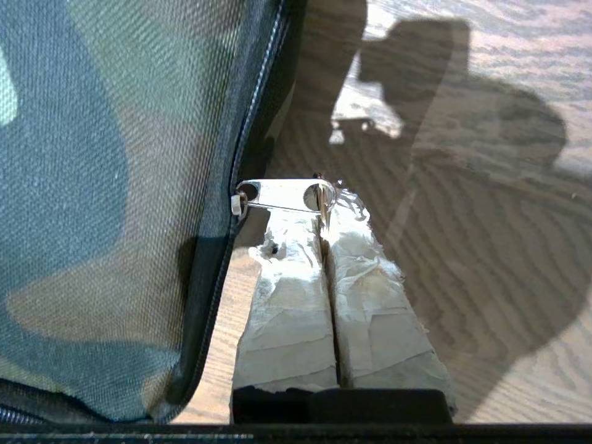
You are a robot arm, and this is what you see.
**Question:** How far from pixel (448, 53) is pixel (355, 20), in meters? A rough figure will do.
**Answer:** 0.06

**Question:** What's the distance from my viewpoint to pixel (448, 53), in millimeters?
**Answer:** 250

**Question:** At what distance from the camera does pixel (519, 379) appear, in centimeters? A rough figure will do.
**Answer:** 34

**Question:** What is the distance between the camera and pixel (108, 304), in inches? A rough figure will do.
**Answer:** 5

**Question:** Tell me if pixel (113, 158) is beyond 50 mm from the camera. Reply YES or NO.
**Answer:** YES

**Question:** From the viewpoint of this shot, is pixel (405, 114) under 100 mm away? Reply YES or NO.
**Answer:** NO

